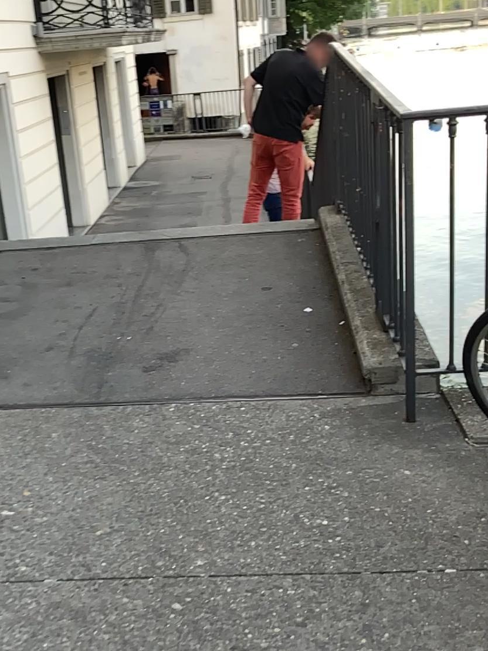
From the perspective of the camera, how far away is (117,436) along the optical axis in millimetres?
3499

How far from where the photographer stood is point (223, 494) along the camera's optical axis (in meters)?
3.01

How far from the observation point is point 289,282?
500 centimetres

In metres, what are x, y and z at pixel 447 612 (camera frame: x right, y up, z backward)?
(0.51, -0.72, -2.35)

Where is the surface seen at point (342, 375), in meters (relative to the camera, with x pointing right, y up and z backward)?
(0.41, -0.21, -3.99)

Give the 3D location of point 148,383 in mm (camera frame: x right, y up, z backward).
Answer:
(-405, -249, -3944)

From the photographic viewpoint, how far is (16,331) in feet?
15.1

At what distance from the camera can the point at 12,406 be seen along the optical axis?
12.5ft

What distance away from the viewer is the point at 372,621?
2.33 metres

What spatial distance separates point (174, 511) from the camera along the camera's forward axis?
115 inches

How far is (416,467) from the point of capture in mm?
3133

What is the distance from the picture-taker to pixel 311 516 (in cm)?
286
